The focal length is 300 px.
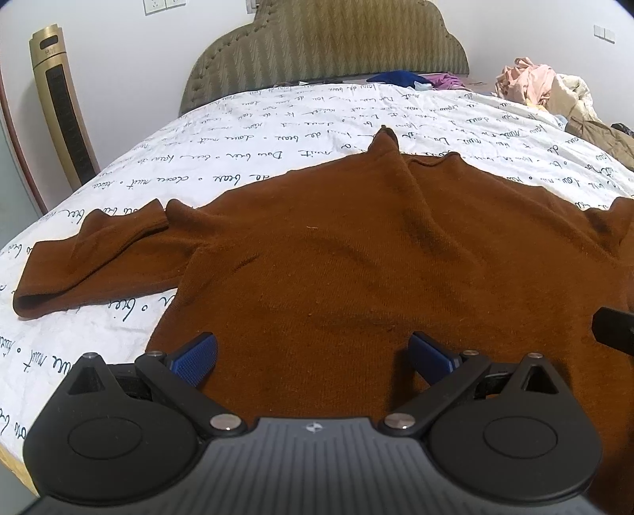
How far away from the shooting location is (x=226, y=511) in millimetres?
35

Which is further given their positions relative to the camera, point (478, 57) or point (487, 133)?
point (478, 57)

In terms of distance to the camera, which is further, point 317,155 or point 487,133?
point 487,133

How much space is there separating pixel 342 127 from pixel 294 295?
1.228ft

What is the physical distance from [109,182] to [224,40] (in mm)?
1028

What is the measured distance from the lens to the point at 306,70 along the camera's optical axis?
4.002 feet

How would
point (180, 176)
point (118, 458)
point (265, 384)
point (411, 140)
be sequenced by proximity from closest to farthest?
point (118, 458) < point (265, 384) < point (180, 176) < point (411, 140)

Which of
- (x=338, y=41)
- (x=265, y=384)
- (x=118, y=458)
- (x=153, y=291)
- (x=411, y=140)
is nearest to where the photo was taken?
(x=118, y=458)

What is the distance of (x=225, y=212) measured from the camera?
0.913 feet

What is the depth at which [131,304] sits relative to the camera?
0.657ft

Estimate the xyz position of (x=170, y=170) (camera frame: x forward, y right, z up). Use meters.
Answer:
(0.367, -0.201, 0.131)

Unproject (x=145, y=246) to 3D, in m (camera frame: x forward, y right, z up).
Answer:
(0.247, -0.158, 0.016)

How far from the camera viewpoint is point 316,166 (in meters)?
0.34

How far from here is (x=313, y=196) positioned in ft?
0.94

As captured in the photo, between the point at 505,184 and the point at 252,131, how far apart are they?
39.8 cm

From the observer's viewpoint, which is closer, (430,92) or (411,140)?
(411,140)

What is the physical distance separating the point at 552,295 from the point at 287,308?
0.649ft

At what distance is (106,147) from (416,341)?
52.29 inches

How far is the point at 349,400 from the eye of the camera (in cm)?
13.8

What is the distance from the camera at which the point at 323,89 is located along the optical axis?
67.2 cm

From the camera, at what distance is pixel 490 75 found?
5.608 ft

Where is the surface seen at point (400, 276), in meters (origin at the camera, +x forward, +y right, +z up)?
(0.200, 0.060, -0.009)

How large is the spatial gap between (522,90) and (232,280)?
1179 millimetres
